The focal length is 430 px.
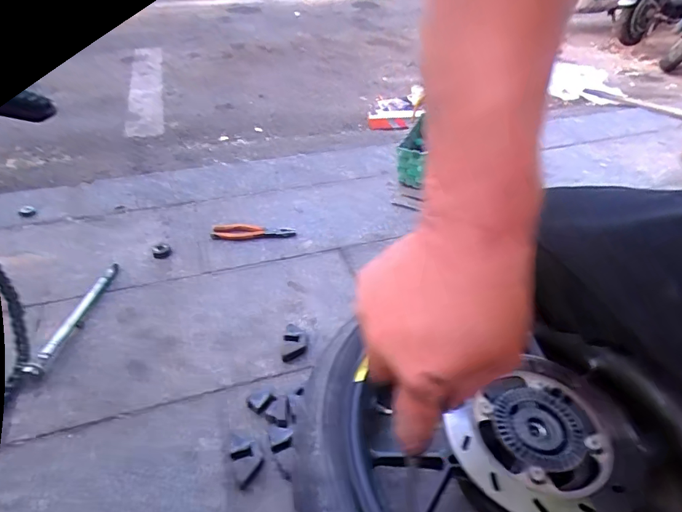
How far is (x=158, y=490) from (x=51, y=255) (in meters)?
0.660

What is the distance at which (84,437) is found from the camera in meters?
0.638

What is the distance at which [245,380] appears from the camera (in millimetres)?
715

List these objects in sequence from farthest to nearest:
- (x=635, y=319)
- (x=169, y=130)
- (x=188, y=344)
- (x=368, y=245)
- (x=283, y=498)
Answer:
(x=169, y=130)
(x=368, y=245)
(x=188, y=344)
(x=283, y=498)
(x=635, y=319)

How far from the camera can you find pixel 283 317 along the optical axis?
2.741 feet

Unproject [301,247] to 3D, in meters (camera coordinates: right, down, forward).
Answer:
(-0.094, -0.021, 1.016)

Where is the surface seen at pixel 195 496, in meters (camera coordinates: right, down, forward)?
(-0.191, 0.317, 0.570)

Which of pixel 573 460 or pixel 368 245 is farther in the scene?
pixel 368 245

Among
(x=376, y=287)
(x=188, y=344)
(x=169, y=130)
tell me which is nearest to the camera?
(x=376, y=287)

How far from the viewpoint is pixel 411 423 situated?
0.309 m

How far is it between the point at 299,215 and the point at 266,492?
697mm

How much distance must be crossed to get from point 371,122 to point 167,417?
1.558 meters

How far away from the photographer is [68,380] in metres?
0.714

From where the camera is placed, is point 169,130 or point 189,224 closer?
point 189,224

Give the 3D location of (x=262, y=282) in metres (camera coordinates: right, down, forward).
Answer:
(-0.167, 0.055, 0.916)

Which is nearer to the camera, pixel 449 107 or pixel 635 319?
pixel 449 107

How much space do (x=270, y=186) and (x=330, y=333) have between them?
60.1cm

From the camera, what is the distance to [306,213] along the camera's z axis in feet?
3.733

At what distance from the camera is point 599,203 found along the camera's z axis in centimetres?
47.3

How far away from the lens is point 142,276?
932 mm

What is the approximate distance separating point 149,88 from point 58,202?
1390mm

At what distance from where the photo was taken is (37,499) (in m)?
0.570

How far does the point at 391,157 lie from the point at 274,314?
78.2 centimetres
